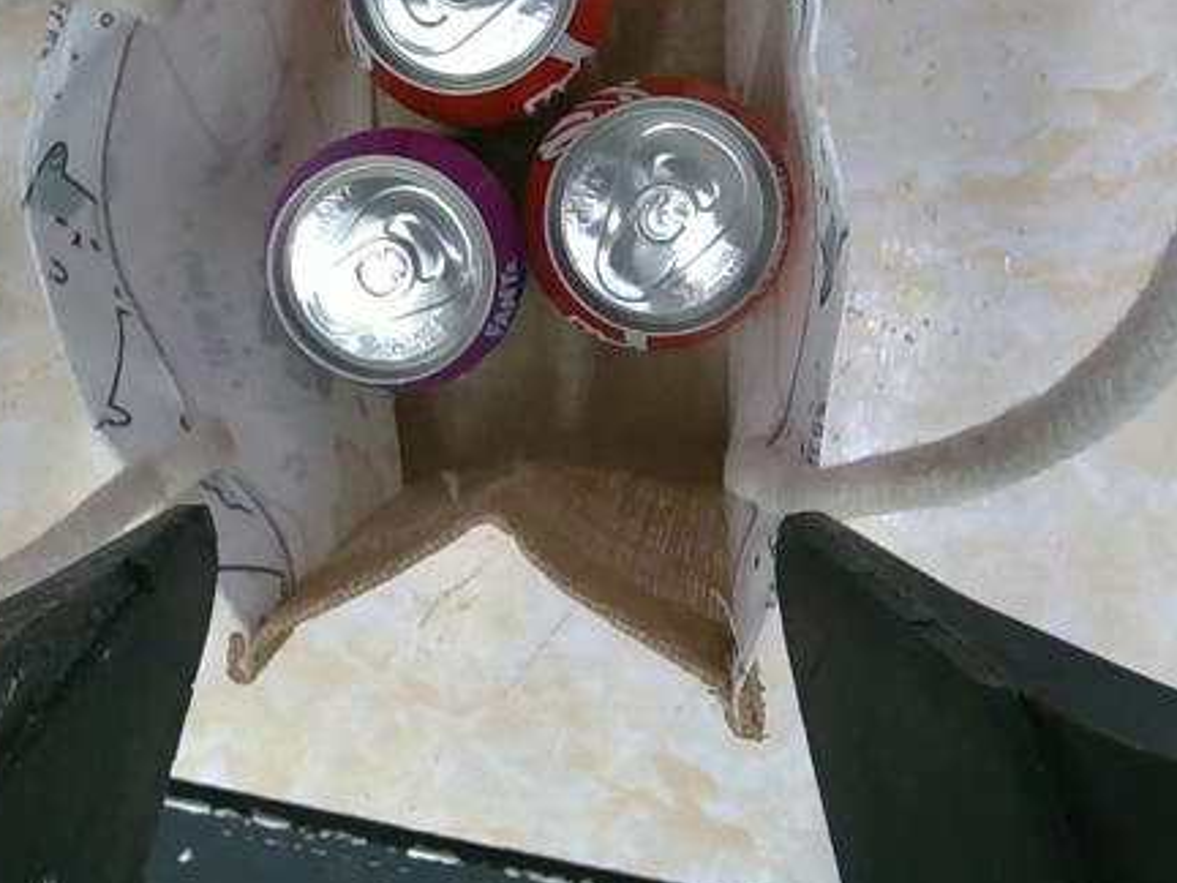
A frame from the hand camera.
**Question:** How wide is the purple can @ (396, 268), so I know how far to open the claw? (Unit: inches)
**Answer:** Approx. 2.4 in.

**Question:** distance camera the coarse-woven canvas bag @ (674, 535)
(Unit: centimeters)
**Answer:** Approx. 29.7 cm.

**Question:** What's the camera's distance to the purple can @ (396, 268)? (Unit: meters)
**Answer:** Approx. 0.252 m.

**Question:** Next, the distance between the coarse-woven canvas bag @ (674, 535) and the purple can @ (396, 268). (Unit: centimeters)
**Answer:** Approx. 10.9 cm.

